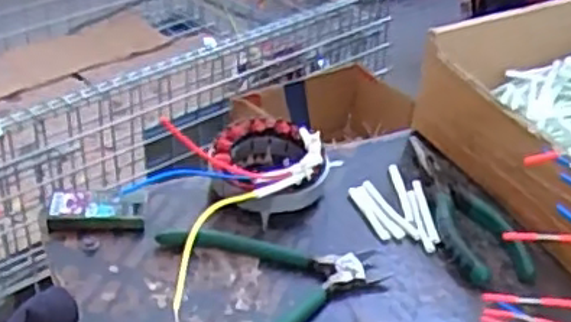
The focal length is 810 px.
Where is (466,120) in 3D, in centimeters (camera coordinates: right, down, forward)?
(13.6, -3.0, 62.2)

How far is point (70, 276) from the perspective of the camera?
519 mm

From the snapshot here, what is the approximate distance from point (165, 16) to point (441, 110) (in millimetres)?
1249

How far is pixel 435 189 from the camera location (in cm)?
60.9

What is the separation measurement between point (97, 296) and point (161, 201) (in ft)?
0.355

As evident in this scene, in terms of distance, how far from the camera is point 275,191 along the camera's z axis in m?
0.560

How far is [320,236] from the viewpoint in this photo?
0.580 metres

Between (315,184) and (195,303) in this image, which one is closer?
(195,303)

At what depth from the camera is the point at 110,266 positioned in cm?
52.9

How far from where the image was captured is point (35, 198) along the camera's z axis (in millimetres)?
1087

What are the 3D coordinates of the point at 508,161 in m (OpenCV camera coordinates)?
(0.161, 0.000, 0.597)

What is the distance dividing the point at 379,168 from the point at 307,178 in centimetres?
9.0

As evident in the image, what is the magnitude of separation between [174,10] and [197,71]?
659mm

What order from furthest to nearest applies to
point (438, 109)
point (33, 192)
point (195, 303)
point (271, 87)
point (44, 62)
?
point (44, 62) > point (271, 87) > point (33, 192) > point (438, 109) > point (195, 303)

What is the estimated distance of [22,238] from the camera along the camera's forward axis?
43.60 inches

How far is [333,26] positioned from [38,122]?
0.565 metres

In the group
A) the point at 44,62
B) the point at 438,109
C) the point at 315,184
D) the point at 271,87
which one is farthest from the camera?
the point at 44,62

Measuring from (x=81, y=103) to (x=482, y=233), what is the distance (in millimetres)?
649

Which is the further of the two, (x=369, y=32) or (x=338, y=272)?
(x=369, y=32)

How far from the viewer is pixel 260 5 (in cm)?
190.5

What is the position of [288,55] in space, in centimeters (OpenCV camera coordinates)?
(0.4, -17.5, 135.1)

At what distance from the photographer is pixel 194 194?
1.946ft

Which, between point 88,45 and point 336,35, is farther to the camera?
point 88,45
